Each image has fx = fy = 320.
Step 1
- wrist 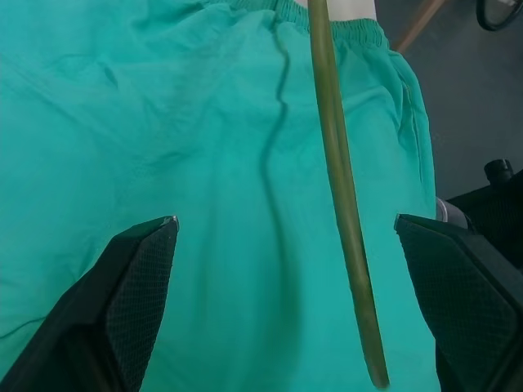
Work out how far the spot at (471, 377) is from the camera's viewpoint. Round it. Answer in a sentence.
The spot at (471, 377) is at a depth of 7 centimeters.
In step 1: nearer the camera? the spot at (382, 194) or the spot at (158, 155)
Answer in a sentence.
Between the spot at (382, 194) and the spot at (158, 155), the one that comes first in depth is the spot at (158, 155).
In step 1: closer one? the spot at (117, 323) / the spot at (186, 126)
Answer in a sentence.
Looking at the spot at (117, 323) and the spot at (186, 126), the camera sits closer to the spot at (117, 323).
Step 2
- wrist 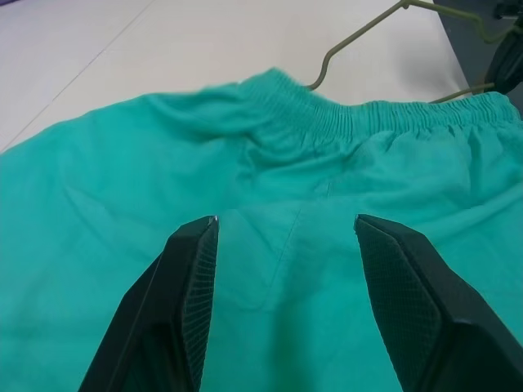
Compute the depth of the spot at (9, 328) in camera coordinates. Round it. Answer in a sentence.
The depth of the spot at (9, 328) is 16 centimeters.
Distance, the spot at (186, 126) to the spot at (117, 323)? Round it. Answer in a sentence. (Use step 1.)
The real-world distance between the spot at (186, 126) and the spot at (117, 323) is approximately 14 centimeters.
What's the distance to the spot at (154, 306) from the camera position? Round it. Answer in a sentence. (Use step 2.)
Relative to the camera, the spot at (154, 306) sits at a depth of 6 centimeters.
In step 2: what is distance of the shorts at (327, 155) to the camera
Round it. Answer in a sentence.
Measured from the camera, the shorts at (327, 155) is 21 centimeters away.
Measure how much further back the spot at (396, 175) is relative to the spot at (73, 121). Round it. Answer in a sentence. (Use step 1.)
Depth-wise, the spot at (396, 175) exceeds the spot at (73, 121) by 6 centimeters.
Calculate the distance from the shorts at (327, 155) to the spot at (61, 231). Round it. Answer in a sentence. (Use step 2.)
The direct distance between the shorts at (327, 155) and the spot at (61, 231) works out to 17 centimeters.
